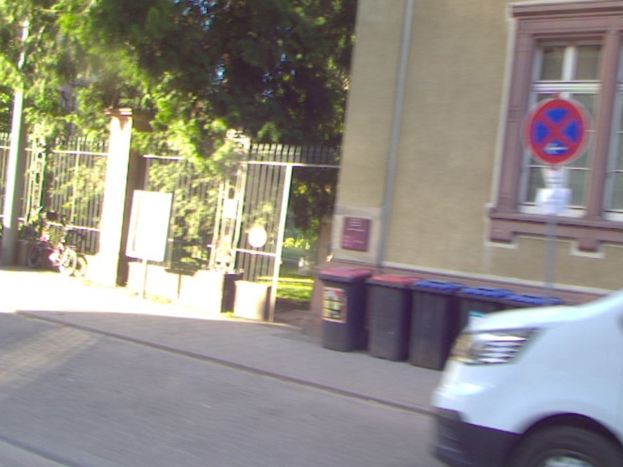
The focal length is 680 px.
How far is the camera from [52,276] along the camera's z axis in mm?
14425

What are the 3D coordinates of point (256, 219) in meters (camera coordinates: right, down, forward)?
(-1.00, -0.24, 13.04)

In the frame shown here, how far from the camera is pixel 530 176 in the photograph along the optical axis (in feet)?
29.3

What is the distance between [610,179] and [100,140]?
10.1m

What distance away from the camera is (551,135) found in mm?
6040

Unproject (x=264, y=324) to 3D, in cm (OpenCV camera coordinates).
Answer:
(-74, 145, 1136)

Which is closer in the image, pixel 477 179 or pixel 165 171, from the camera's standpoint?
pixel 477 179

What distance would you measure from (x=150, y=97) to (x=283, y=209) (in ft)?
13.1

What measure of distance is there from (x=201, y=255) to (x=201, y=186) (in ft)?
4.59

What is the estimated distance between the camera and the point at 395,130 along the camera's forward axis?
32.2ft

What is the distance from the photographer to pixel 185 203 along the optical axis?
43.7 feet

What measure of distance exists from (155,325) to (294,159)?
4.39 metres

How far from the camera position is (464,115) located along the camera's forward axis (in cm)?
919

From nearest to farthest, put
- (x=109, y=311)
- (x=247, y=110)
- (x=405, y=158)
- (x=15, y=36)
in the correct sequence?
1. (x=405, y=158)
2. (x=109, y=311)
3. (x=247, y=110)
4. (x=15, y=36)

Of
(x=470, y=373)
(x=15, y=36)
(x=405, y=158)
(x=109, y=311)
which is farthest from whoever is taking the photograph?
(x=15, y=36)

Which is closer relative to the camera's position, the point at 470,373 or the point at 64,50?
the point at 470,373

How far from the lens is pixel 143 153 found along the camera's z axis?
519 inches

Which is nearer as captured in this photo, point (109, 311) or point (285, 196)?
point (109, 311)

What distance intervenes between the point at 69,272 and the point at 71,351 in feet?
22.2

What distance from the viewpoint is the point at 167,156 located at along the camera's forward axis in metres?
13.5

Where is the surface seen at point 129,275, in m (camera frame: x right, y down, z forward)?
(-3.38, 0.77, 13.36)

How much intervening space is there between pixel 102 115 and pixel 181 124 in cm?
185

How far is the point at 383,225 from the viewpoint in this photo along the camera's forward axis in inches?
385
